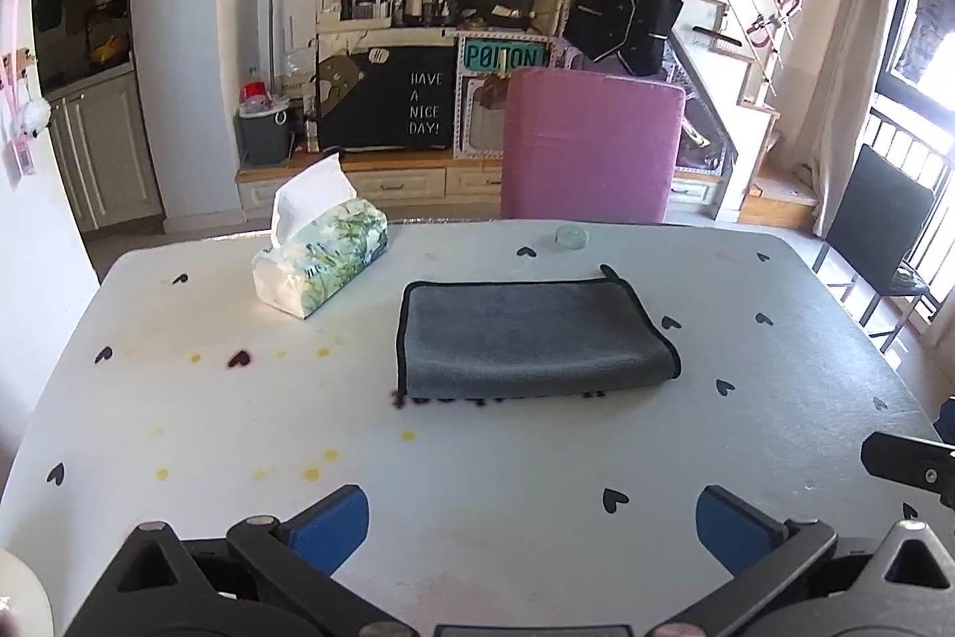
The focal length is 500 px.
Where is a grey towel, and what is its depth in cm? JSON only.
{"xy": [468, 340], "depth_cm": 52.5}
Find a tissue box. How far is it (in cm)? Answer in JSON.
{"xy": [298, 274], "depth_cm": 49.8}
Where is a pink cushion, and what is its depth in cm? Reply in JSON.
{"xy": [591, 144], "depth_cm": 183.2}
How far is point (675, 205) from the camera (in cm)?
243.5
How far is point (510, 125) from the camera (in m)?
1.770
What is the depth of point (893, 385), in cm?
59.0
